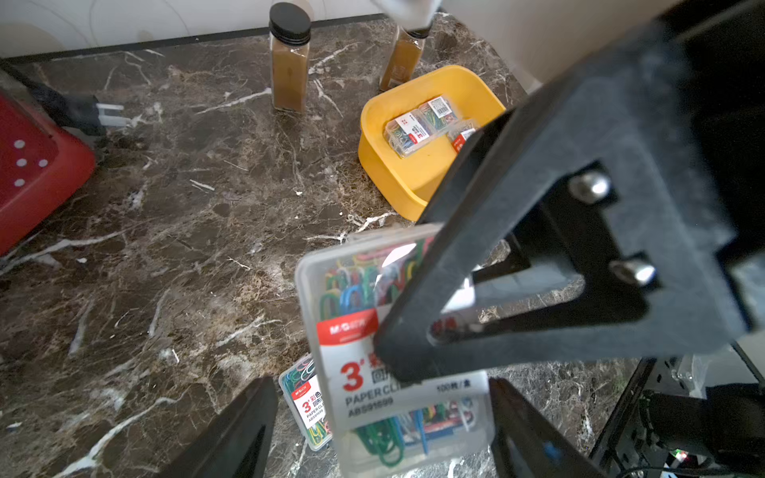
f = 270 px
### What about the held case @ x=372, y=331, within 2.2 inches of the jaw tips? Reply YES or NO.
YES

